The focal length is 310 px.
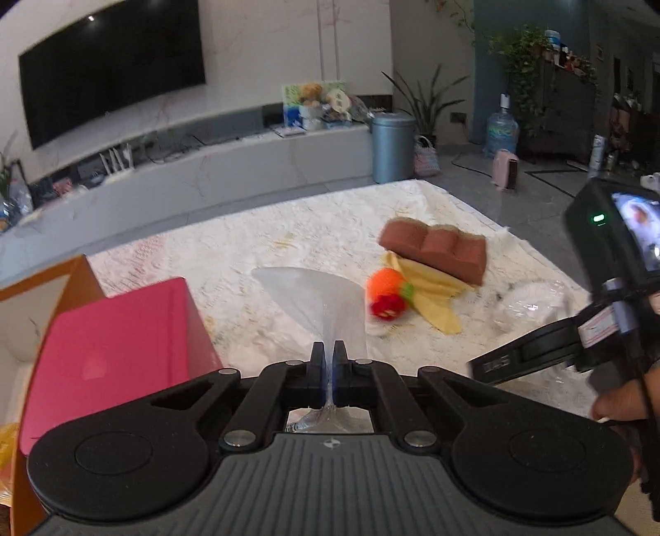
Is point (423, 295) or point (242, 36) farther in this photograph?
point (242, 36)

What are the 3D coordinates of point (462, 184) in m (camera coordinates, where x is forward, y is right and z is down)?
(1.594, 0.745, -0.523)

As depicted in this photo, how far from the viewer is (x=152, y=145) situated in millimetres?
1397

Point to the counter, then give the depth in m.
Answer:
[247,248], 0.412 m

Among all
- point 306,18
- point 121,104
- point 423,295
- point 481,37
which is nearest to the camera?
point 423,295

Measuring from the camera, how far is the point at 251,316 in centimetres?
30.7

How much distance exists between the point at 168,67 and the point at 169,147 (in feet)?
1.544

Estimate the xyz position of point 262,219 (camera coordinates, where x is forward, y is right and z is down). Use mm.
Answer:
(476, -110, -91)

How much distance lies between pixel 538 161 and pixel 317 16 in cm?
207.6

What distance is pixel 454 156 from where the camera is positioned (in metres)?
2.023

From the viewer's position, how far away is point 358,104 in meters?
1.630

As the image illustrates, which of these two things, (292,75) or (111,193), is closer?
(111,193)

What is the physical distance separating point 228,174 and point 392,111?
1094mm

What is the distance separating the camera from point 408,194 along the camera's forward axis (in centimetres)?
53.0

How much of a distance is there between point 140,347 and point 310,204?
0.415m

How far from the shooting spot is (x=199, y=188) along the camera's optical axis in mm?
1431

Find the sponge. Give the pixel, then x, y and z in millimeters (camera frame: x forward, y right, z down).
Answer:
(433,250), at (276, 94, -24)

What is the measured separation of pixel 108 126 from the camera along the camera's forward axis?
1219 millimetres

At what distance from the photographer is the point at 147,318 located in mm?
146
